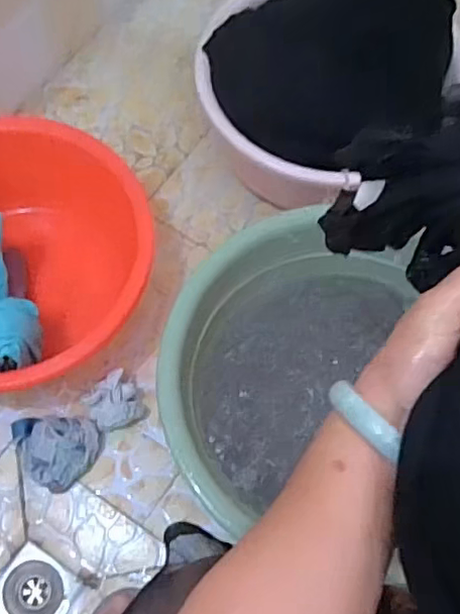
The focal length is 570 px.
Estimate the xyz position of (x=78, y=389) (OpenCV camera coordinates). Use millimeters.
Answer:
(-216, 119, 784)

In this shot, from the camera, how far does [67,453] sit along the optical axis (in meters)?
0.703

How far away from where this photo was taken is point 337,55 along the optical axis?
33.35 inches

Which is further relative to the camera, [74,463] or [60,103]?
[60,103]

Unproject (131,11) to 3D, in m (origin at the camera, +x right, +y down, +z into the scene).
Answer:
(-0.179, -0.510, 1.071)

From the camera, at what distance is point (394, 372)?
1.029 ft

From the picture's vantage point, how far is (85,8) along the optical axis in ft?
3.308

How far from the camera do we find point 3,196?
80.9 cm

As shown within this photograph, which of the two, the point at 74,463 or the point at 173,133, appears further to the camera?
the point at 173,133

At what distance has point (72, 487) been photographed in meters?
0.722

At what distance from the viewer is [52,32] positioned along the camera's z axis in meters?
0.979

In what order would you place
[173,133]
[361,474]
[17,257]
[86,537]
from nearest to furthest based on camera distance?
[361,474] → [86,537] → [17,257] → [173,133]

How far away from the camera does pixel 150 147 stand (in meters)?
0.964

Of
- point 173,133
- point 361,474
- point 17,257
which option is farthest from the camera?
point 173,133

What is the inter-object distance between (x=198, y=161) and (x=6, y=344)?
0.464 metres

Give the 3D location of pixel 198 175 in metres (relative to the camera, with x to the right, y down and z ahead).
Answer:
(-0.055, -0.203, 0.947)

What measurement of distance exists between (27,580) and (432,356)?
1.996 ft

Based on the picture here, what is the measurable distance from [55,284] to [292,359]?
0.368 m

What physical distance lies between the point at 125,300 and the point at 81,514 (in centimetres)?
28.9

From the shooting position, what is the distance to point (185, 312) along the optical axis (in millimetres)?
659

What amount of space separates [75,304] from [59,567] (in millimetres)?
373

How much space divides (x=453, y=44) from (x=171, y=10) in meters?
0.485

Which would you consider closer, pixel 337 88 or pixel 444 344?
pixel 444 344
